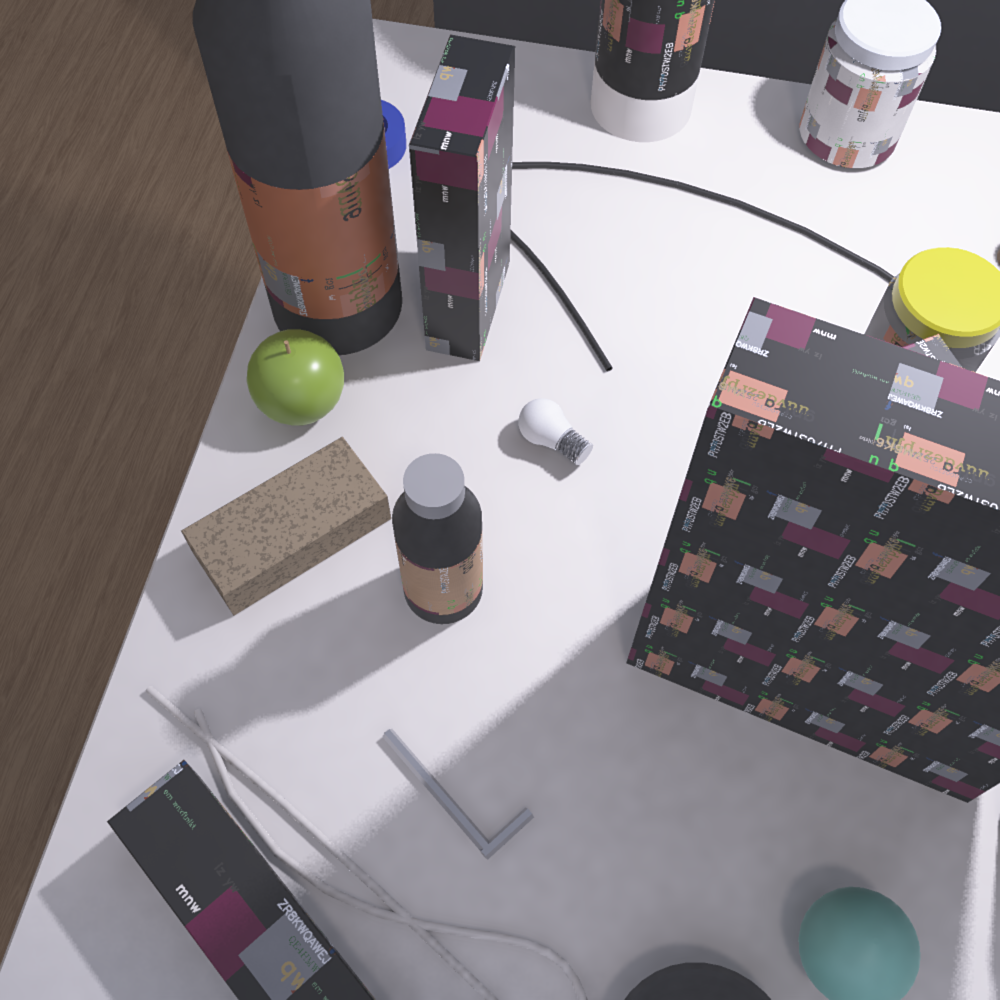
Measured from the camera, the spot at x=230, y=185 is 1795 mm away.
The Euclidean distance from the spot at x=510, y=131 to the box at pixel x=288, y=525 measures 264 mm.
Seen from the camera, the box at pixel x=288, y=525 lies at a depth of 656 mm.
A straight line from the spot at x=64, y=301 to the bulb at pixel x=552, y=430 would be 1226 mm long.
